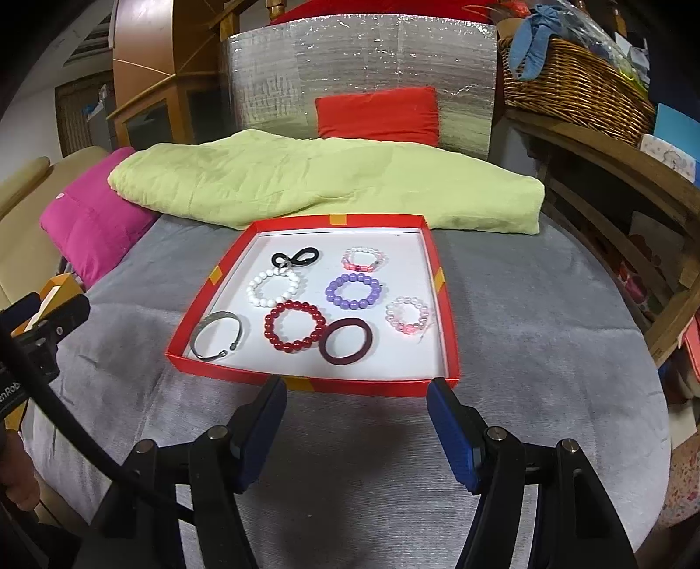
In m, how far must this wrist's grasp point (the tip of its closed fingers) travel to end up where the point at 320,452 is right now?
0.091

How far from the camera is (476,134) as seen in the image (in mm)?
725

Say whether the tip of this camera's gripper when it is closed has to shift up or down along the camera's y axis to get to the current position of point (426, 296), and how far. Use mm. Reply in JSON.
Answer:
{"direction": "up", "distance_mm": 49}

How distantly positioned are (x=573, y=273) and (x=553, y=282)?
2.77 inches

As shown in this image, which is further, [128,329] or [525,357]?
[128,329]

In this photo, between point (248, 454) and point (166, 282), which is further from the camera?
point (166, 282)

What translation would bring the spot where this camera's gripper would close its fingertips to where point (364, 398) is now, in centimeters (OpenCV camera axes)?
(0.7, 3.7, 8.1)

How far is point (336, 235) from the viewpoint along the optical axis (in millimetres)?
387

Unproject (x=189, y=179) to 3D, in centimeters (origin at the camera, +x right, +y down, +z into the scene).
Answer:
(-30.8, -24.0, 39.3)

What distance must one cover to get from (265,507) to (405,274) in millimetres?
280

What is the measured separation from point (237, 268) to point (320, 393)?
0.731 feet

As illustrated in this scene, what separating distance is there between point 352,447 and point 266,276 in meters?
0.230

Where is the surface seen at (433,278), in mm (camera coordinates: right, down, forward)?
(91, -34, 297)

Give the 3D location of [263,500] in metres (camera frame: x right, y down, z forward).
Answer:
(-0.066, 0.140, 0.151)

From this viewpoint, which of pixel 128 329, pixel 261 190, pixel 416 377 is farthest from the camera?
pixel 261 190

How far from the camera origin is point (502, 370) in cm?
22.3

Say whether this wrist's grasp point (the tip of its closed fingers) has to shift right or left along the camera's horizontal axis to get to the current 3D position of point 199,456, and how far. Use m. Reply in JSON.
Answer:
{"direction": "left", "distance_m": 0.047}

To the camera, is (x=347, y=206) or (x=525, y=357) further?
(x=347, y=206)

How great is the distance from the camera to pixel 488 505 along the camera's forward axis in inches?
1.80

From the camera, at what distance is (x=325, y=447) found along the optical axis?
7.16 inches

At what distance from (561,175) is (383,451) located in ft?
3.481

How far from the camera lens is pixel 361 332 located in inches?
10.04

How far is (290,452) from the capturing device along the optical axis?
7.06 inches

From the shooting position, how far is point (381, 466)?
0.170 meters

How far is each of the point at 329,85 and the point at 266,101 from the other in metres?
0.251

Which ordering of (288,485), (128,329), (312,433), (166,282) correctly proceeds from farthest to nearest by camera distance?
(166,282), (128,329), (312,433), (288,485)

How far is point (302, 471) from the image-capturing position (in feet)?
0.554
